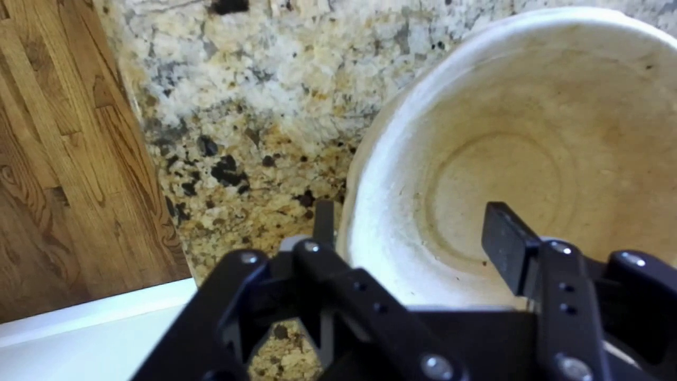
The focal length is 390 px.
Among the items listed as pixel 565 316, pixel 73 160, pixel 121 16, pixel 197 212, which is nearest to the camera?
pixel 565 316

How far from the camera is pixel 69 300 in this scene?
1250 millimetres

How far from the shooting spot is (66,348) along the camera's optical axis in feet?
3.483

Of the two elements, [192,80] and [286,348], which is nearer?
[192,80]

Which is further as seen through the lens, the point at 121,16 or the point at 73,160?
the point at 73,160

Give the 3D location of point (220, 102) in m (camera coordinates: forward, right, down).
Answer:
(0.224, -0.070, -0.051)

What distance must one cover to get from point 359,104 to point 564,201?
133 mm

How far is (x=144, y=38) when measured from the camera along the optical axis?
0.697 ft

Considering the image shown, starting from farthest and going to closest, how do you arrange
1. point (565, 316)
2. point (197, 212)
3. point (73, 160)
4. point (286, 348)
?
1. point (73, 160)
2. point (286, 348)
3. point (197, 212)
4. point (565, 316)

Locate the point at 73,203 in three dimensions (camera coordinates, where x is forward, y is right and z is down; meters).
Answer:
(1.165, -0.803, 0.038)

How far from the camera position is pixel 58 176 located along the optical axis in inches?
44.85

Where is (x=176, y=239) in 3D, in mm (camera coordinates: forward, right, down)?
(1218, -516, 153)

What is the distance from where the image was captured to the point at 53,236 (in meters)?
1.189

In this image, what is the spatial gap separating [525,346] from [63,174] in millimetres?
1361

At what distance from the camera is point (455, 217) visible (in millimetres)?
235

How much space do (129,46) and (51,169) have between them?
117.5 cm

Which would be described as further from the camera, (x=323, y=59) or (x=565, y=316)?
(x=323, y=59)

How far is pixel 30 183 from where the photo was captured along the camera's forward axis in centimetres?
114.1

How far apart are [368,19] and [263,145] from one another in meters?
0.094

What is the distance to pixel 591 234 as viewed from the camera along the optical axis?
0.735 feet

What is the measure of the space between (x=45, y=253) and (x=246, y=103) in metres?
1.326

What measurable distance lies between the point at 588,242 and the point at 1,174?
1.451 m

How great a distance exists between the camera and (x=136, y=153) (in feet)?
3.724
